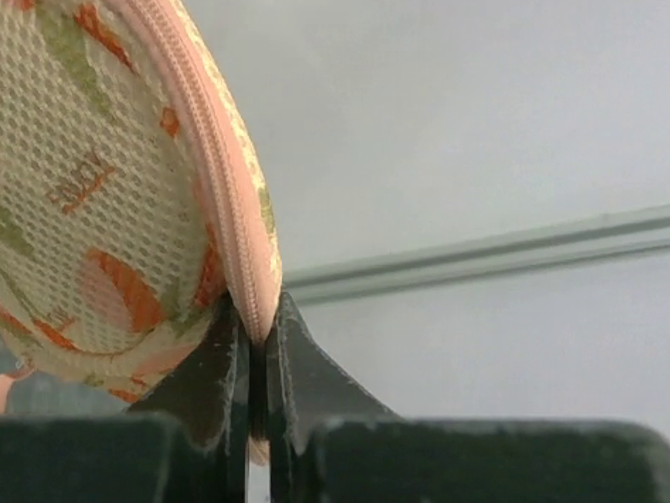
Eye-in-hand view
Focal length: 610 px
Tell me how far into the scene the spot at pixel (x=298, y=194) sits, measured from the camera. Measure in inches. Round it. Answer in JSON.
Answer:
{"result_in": 20}
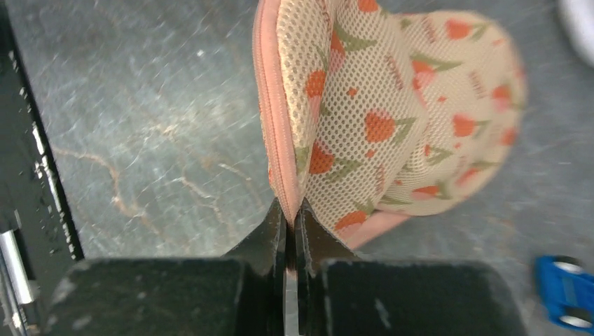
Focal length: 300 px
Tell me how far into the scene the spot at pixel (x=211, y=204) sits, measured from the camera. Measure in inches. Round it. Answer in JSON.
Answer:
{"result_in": 11}
